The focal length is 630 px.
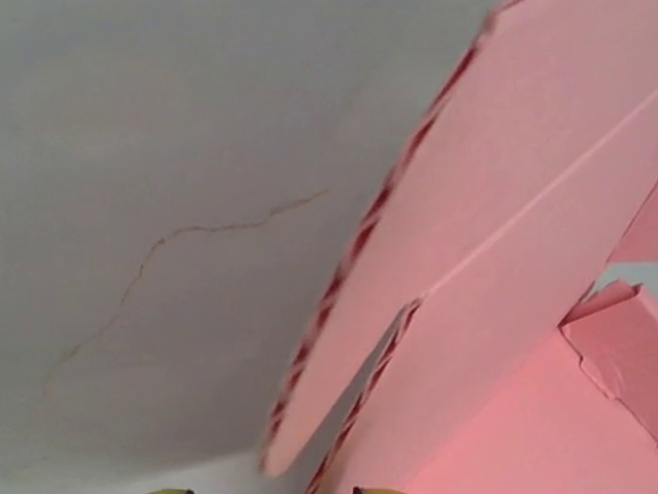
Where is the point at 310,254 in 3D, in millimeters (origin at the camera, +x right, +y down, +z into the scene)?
(-7, 3, 233)

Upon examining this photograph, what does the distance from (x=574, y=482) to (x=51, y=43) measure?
0.252 metres

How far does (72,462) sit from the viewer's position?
6.80 inches

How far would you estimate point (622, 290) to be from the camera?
0.231 metres

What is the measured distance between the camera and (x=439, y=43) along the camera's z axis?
307mm

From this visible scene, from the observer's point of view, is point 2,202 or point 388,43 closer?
point 2,202

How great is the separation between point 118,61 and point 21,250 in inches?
3.34

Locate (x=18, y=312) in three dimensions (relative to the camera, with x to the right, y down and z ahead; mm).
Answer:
(-96, 20, 184)

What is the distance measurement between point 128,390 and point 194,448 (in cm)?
2.7

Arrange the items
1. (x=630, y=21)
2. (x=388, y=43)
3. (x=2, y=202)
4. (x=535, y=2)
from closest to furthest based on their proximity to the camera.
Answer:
(x=535, y=2) → (x=630, y=21) → (x=2, y=202) → (x=388, y=43)

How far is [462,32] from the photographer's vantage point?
31.6cm

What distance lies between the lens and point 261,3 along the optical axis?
27.4 centimetres

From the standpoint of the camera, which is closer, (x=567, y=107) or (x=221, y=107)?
(x=567, y=107)

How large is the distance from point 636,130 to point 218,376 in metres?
0.134

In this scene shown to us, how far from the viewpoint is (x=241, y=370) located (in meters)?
0.204

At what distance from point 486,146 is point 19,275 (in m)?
0.158

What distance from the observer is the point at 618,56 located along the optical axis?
4.13 inches

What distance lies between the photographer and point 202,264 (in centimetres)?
21.4

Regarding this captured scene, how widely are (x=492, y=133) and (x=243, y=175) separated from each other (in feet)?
0.526

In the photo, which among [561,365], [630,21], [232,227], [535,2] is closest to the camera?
[535,2]

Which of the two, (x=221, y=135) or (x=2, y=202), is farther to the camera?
(x=221, y=135)

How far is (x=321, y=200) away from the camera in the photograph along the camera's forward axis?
245mm

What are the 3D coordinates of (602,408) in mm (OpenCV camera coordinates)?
(107, 64, 254)
